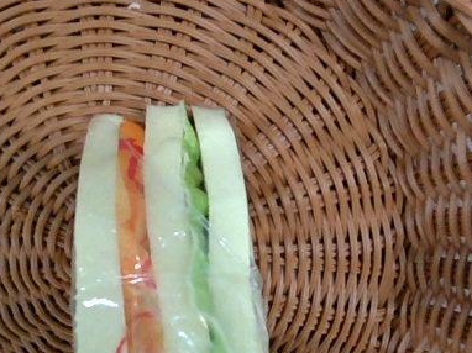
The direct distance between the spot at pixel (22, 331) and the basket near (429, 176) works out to 173mm.
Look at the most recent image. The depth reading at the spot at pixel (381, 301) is 182mm.
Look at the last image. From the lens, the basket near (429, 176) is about 168mm away.
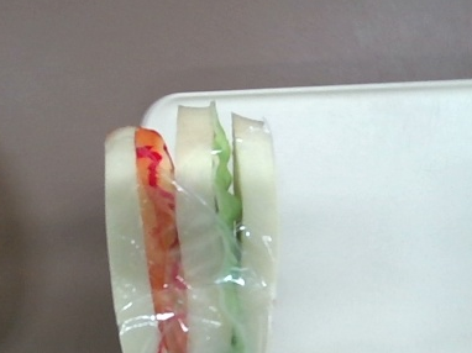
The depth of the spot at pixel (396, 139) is 373mm.
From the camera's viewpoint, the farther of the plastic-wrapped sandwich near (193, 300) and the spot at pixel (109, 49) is the spot at pixel (109, 49).
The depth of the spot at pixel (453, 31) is 359mm.
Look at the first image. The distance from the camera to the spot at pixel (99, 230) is 139mm.
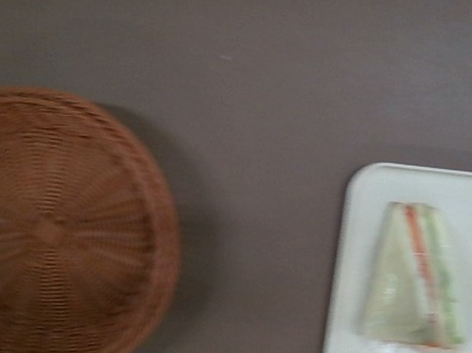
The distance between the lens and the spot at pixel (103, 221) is 502mm.
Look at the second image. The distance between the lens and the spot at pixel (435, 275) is 379mm.
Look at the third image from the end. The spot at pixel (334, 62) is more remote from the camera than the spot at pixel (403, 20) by 28mm.
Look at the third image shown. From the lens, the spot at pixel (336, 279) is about 489mm away.
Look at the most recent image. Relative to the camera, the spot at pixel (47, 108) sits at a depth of 478mm.
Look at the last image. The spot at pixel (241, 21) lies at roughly 484mm from the camera.
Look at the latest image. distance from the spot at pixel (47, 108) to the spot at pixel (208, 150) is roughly 160mm
